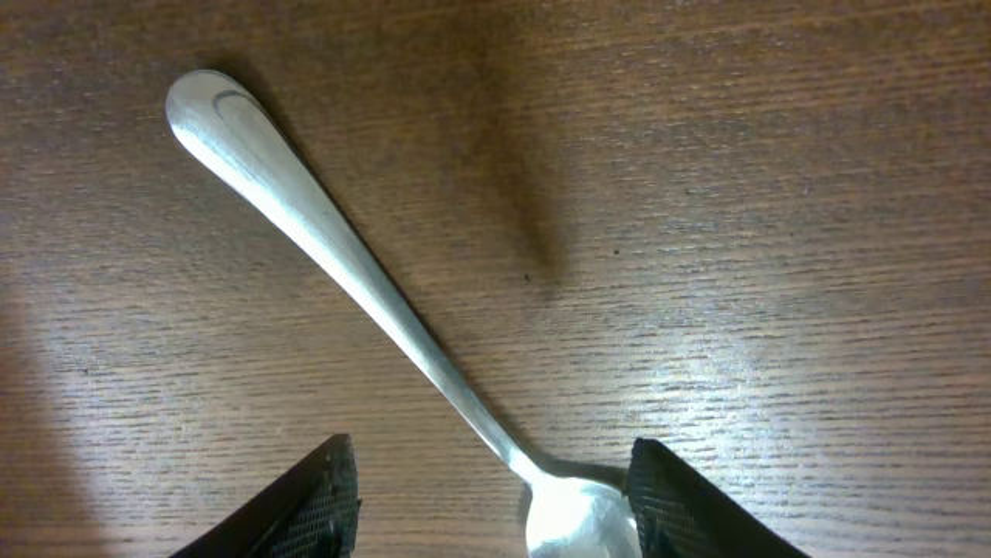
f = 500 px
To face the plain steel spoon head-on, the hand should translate 2.6 cm right and 5.3 cm down.
